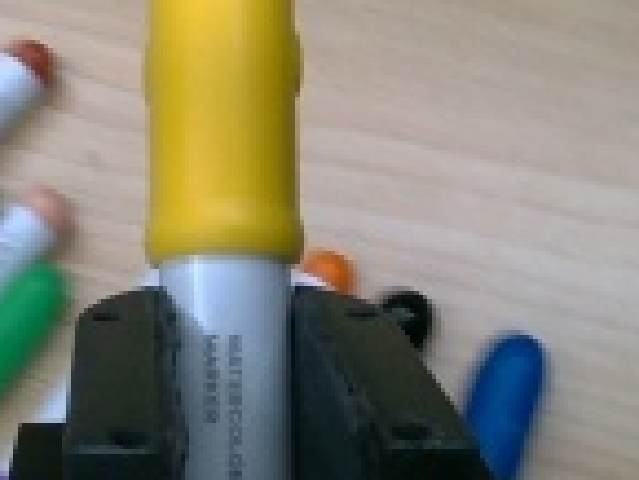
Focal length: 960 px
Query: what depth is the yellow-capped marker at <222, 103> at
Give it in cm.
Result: The depth is 10.9 cm.
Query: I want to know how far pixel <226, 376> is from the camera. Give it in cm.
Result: I'd say 10.0 cm.
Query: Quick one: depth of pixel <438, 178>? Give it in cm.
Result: That's 25.7 cm.
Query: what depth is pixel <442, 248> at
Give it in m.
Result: Around 0.249 m.
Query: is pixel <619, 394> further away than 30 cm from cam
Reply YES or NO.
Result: NO
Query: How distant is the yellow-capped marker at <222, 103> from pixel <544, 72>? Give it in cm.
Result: Best guess: 17.6 cm.
